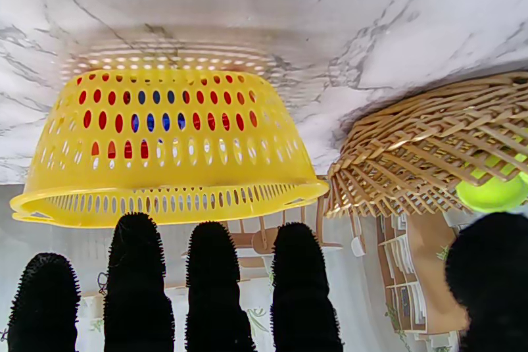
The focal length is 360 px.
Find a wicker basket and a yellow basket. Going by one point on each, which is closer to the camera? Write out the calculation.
Wicker basket: pixel (417, 145), depth ≈ 23.4 cm
Yellow basket: pixel (171, 144), depth ≈ 15.7 cm
Compare the depths: 15.7 < 23.4
Closer to the camera: yellow basket
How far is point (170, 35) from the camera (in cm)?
16.3
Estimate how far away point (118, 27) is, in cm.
15.4
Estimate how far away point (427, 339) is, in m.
0.920
